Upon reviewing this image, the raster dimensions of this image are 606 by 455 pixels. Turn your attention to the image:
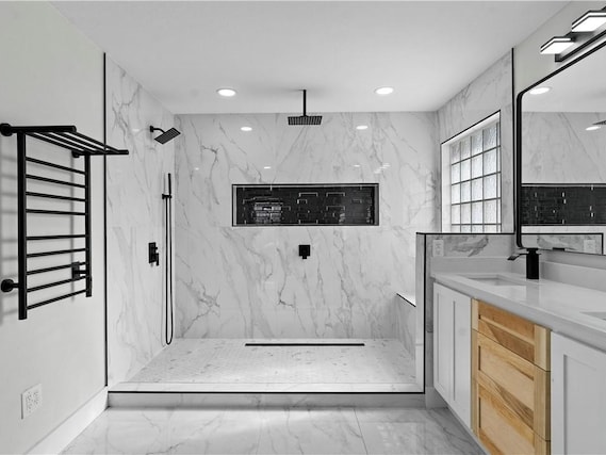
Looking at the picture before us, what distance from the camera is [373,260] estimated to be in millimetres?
4500

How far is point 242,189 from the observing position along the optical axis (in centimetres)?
459

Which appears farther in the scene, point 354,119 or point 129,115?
point 354,119

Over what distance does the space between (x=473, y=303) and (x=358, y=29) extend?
1.66m

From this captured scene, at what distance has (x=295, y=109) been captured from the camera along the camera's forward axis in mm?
4316

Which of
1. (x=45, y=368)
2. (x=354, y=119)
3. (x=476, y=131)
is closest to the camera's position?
(x=45, y=368)

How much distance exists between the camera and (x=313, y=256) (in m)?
4.52

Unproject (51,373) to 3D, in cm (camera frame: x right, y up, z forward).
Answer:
(-132, -77, 232)

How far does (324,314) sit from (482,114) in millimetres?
2380

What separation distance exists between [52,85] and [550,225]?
2838 mm

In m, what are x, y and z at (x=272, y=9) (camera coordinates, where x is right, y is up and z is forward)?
(-0.16, 1.16, 2.35)

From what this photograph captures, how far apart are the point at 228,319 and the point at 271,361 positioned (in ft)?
3.14

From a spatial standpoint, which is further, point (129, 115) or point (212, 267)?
point (212, 267)

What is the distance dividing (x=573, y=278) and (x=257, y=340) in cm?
296

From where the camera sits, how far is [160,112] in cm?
408

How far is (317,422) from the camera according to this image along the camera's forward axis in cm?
275

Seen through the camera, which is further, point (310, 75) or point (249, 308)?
point (249, 308)

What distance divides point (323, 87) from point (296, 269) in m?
1.81

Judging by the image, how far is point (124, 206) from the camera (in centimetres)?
324

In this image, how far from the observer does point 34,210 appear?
202cm

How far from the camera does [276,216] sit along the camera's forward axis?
181 inches

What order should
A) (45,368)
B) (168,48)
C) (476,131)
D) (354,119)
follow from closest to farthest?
(45,368), (168,48), (476,131), (354,119)

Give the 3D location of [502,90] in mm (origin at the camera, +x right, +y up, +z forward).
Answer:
(1349, 931, 3027)
